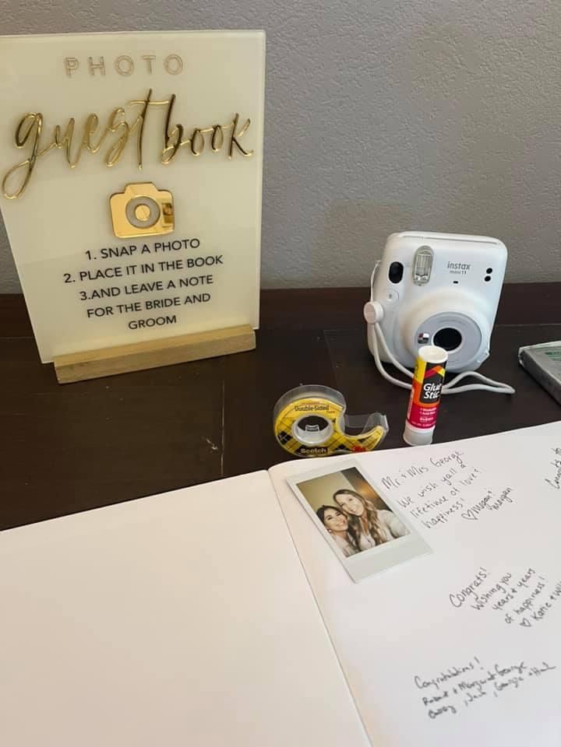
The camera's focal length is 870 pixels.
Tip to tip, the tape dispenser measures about 9 centimetres.
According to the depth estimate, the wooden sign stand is 77 centimetres from the camera.
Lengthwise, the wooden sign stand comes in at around 18 centimetres.
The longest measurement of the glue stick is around 8 centimetres.
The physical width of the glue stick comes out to 2 centimetres.
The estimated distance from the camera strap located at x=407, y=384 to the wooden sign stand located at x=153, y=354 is 22 centimetres.
